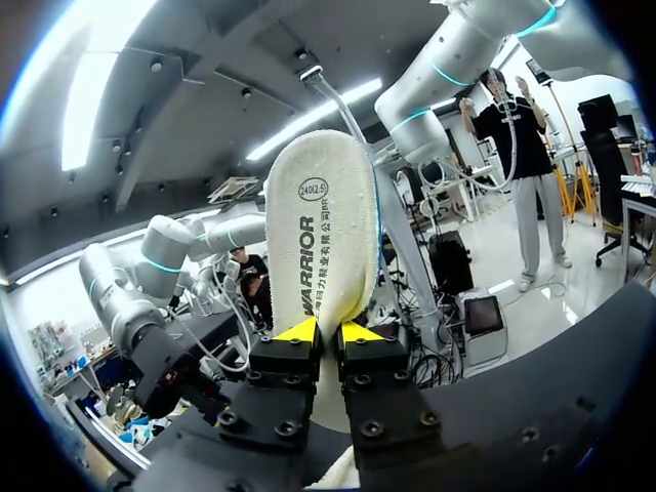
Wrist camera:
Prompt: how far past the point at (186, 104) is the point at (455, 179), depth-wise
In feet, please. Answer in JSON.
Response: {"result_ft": 4.2}

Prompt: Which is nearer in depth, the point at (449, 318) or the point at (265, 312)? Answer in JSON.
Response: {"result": "point at (449, 318)"}

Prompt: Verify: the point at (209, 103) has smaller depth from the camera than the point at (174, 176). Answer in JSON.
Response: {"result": true}

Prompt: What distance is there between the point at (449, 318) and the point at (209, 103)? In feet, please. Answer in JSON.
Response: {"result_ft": 12.9}

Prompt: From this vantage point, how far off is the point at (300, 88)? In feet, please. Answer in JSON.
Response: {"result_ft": 10.6}

